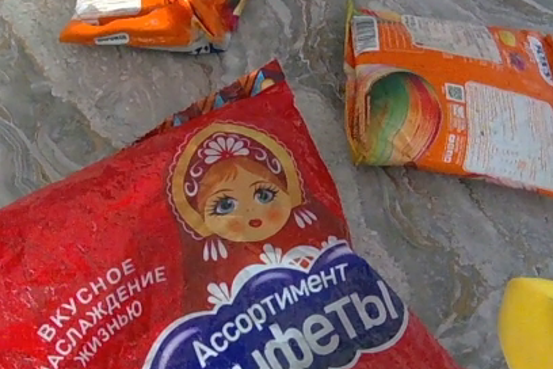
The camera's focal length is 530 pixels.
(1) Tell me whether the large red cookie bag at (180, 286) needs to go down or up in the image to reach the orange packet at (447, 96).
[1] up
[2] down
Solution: 1
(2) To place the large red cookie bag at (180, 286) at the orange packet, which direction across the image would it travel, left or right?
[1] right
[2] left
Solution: 1
